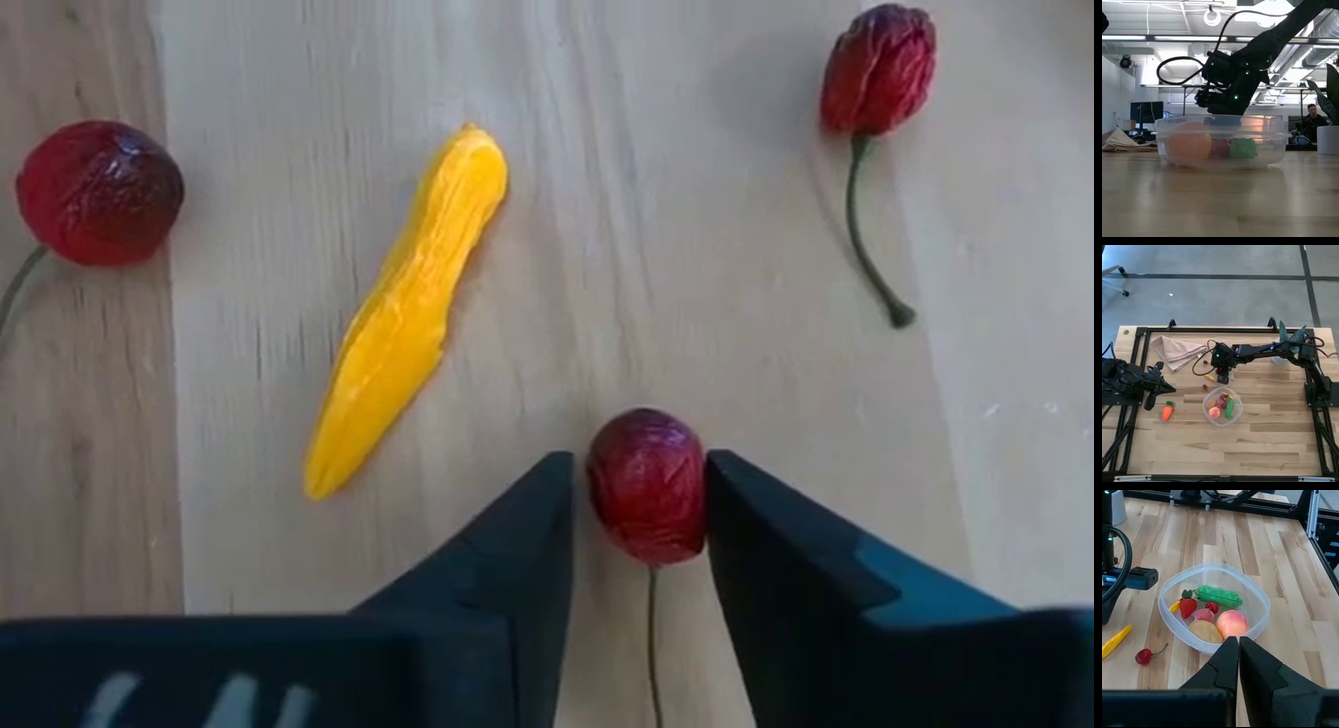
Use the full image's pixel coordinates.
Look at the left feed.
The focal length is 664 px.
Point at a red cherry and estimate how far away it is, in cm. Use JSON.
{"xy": [649, 482], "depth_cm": 9.6}
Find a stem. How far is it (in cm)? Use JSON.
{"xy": [651, 616], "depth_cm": 10.7}
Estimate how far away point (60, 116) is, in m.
0.123
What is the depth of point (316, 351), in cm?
11.5
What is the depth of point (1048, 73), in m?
0.116
